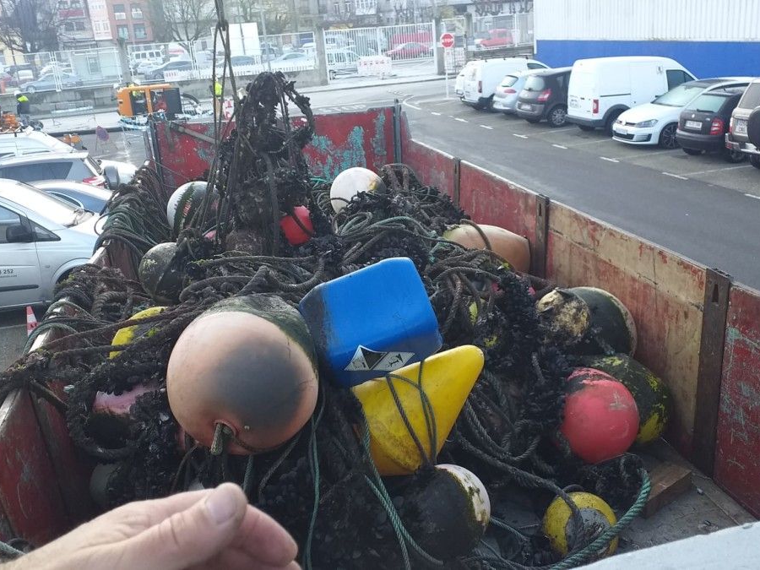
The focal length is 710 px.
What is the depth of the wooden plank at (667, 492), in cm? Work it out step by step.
Opposite edges: (643, 510), (692, 476)
Real size ~ 30.2 cm
Size in the image = sqrt((692 - 643)**2 + (510 - 476)**2) = 60 px
Distance from the camera = focal length * real size / size in the image = 710 * 30.2 / 60 = 357.4 cm
